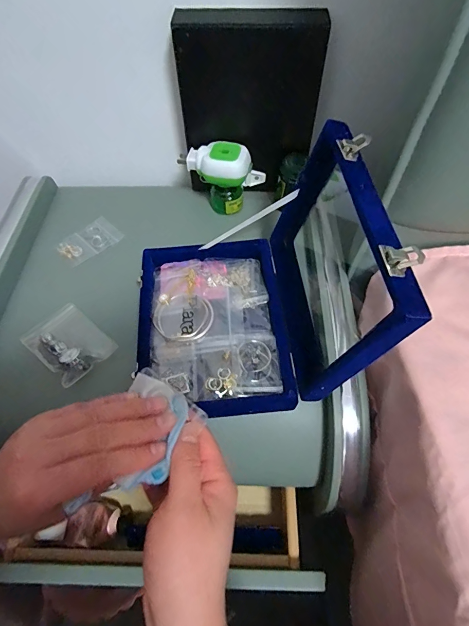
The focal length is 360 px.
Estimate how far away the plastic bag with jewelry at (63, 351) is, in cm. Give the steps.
Edge pixels: (44, 321), (91, 370)
Physical size ≈ 7.5 cm
Apparent size = √((91 - 44)² + (370 - 321)²) = 68 px
Distance = focal length × physical size / apparent size = 360 × 7.5 / 68 = 39.7 cm
